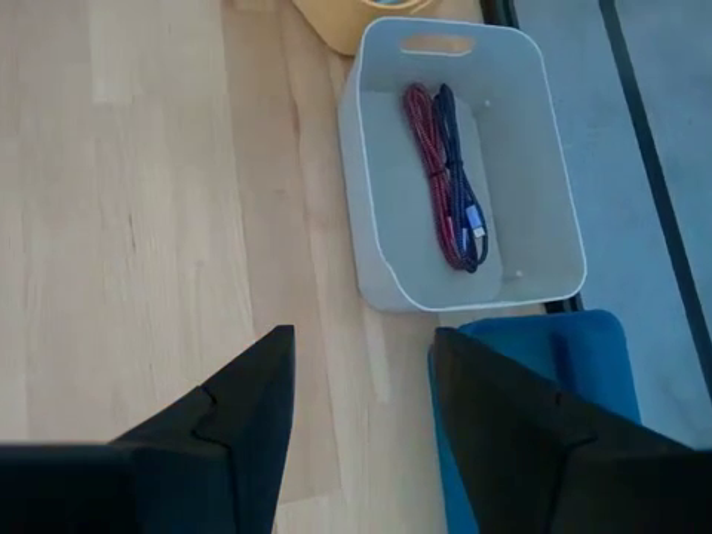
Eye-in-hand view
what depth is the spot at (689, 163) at 173 cm
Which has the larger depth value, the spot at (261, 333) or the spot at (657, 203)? the spot at (657, 203)
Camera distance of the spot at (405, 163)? 39 cm
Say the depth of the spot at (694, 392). 153 cm
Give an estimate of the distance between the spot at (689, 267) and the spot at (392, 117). 163 cm
